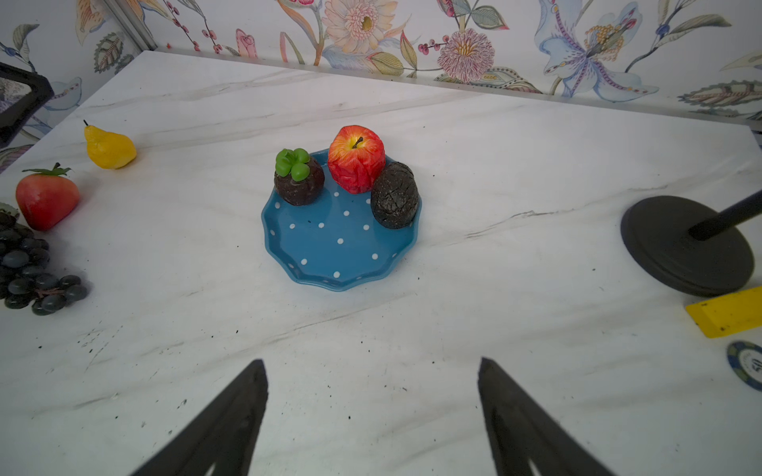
So, the dark avocado or the red apple, which would you say is closer to the gripper's fingertips? The dark avocado.
From the blue polka-dot fruit bowl @ (337, 243), is the gripper toward the left or right edge of the image? Right.
If a person nudged the green-topped dark fruit @ (297, 177) into line with the gripper, toward which side of the image would they nudge it? Right.
To reach the blue polka-dot fruit bowl @ (337, 243), which vertical direction in the picture must the red apple travel? Down.
